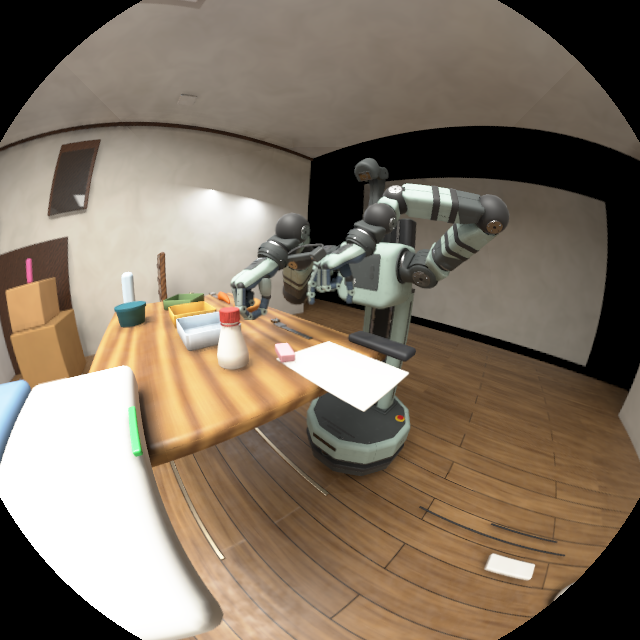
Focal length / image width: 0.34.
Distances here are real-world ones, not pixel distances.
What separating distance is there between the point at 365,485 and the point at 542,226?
4.12 meters

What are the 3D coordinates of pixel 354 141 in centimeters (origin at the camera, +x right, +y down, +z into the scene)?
(48.0, -248.2, 233.8)

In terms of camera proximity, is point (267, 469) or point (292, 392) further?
point (267, 469)

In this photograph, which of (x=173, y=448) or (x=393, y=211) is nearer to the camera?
(x=173, y=448)

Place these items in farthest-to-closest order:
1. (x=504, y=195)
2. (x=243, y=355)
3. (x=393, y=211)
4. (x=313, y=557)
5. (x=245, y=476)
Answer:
(x=504, y=195) > (x=245, y=476) > (x=313, y=557) > (x=393, y=211) > (x=243, y=355)

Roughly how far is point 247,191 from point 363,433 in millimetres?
3019

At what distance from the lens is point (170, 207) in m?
1.90

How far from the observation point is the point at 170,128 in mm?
1479

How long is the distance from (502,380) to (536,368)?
0.91 meters

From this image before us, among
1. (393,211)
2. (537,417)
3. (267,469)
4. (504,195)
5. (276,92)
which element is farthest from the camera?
(504,195)

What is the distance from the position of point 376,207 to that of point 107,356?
0.62 m

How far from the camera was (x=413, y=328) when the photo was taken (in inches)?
126.28

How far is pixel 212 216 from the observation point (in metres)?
2.31

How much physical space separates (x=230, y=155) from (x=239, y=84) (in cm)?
116.0

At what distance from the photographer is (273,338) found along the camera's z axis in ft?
1.50

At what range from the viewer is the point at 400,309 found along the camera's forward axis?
85.9 cm

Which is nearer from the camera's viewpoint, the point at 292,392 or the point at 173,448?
the point at 173,448

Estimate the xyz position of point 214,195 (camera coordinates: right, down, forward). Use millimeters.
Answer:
(-1318, -1556, 2234)

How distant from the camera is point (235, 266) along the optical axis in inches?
107.45

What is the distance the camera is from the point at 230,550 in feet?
1.44

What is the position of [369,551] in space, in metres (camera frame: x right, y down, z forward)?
(0.184, 0.861, 0.478)

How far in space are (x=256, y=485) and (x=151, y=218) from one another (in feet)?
8.77

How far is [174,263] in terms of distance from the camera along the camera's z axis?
2139 millimetres
